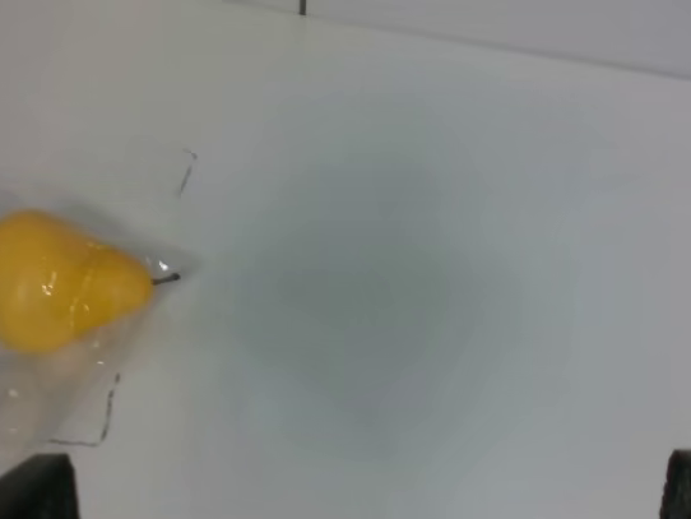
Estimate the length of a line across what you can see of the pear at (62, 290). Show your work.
Actual span ~ 7.3 cm
Edges: (32, 352), (89, 236)
Span in pixels = sqrt((89 - 32)**2 + (352 - 236)**2) = 129 px
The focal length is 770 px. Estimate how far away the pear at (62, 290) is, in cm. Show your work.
Distance from the camera = focal length * actual span / span in pixels = 770 * 7.3 / 129 = 43.6 cm
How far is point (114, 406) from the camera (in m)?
0.429
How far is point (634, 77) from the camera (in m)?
0.589
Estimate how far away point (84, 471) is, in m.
0.408
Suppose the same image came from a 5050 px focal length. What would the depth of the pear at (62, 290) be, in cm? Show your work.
Distance from the camera = focal length * actual span / span in pixels = 5050 * 7.3 / 129 = 285.8 cm
